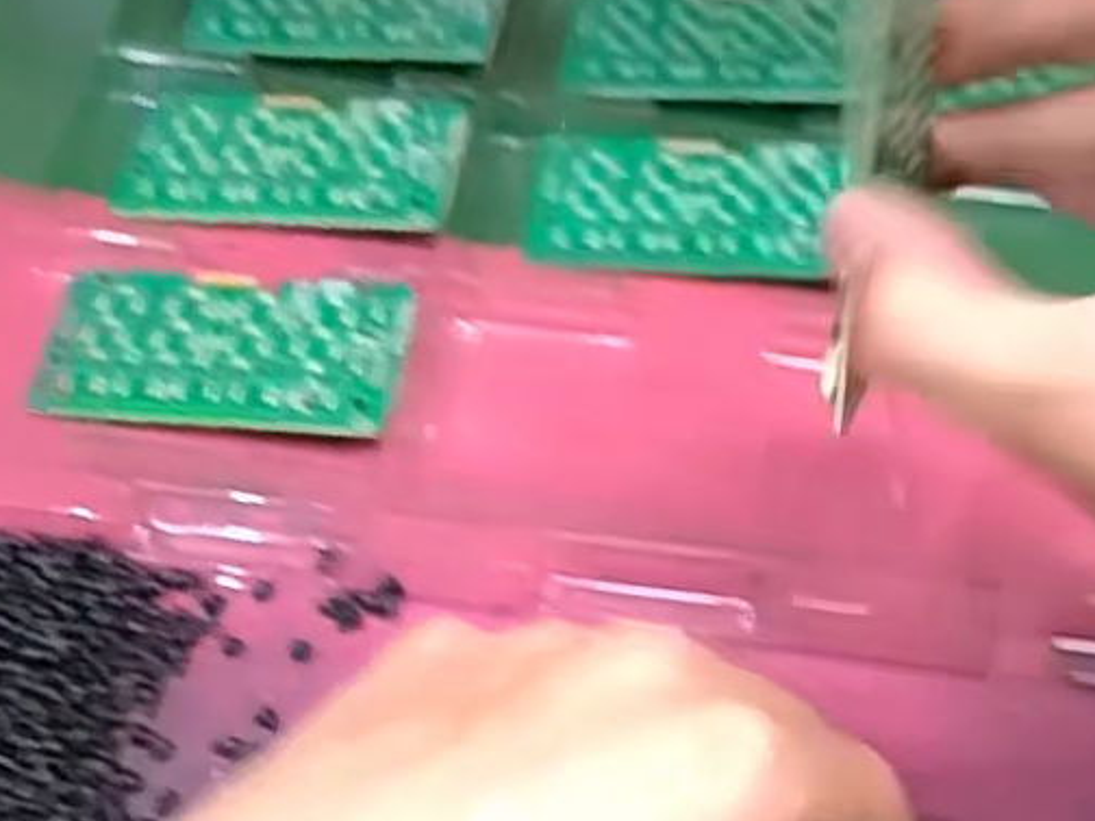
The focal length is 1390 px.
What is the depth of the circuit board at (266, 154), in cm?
39.4
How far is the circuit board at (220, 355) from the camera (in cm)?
35.5
